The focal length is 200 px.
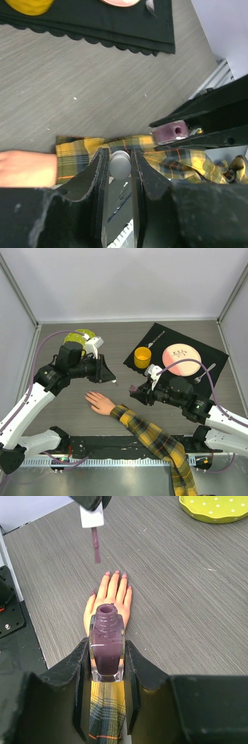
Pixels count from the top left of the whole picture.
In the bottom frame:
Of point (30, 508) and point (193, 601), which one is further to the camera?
point (30, 508)

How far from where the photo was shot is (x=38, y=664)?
0.37 m

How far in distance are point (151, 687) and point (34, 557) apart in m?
0.54

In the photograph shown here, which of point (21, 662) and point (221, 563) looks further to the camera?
point (221, 563)

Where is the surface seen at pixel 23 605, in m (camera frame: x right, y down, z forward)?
(-0.225, -0.032, 0.439)

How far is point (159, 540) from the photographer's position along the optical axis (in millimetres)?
472

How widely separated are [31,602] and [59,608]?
0.241ft

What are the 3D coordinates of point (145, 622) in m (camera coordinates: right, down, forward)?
(0.041, 0.005, 0.383)

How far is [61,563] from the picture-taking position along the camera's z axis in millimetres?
481

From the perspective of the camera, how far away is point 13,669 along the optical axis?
1.213 ft

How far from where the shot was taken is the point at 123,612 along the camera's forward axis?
0.37 m

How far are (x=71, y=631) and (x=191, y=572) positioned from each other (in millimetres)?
272

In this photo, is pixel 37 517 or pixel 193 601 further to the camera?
pixel 37 517

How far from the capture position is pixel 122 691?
1.031 ft

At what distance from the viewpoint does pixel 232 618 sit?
0.36 metres

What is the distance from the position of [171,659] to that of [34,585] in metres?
0.34

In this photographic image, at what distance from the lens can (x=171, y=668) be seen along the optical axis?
0.34m

